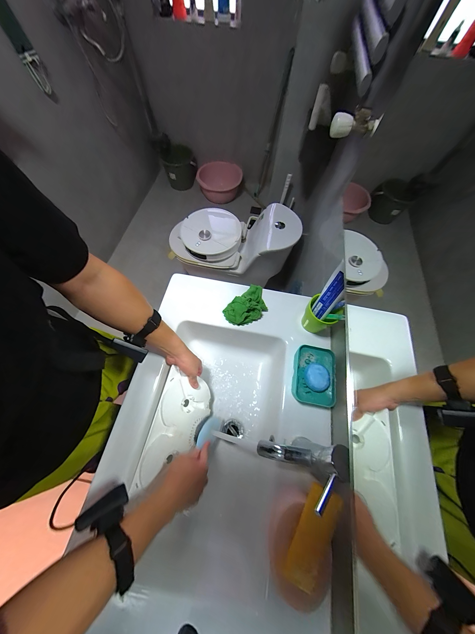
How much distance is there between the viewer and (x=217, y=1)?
109.2 cm

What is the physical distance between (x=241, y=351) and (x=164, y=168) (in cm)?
171.6

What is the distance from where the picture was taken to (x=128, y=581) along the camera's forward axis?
288mm

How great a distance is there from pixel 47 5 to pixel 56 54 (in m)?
0.13

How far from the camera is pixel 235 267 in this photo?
1115 millimetres

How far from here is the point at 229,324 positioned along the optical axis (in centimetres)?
57.9

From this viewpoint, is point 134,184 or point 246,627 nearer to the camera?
point 246,627

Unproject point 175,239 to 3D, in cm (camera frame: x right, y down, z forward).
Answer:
(-34.9, -43.5, 117.4)

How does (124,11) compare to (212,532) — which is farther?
(124,11)

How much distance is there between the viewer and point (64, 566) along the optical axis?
25.8 centimetres

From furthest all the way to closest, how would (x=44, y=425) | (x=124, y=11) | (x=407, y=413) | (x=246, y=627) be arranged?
1. (x=124, y=11)
2. (x=407, y=413)
3. (x=246, y=627)
4. (x=44, y=425)

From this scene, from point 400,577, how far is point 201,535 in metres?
0.38

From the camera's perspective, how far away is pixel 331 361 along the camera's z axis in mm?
513

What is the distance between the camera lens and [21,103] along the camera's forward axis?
93.1 cm

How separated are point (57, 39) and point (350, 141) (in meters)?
1.35

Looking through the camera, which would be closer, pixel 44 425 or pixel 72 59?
pixel 44 425

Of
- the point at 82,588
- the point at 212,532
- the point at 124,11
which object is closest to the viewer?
the point at 82,588

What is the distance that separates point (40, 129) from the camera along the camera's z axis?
1018 millimetres

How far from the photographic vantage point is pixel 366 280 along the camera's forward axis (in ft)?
3.44

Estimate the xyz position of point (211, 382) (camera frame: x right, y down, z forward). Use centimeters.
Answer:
(-7.8, 19.8, 63.2)

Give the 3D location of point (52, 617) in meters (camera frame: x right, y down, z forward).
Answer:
(-0.197, 0.319, 0.221)

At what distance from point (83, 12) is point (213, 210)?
1.28 metres

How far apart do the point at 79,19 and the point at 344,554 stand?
6.858 feet
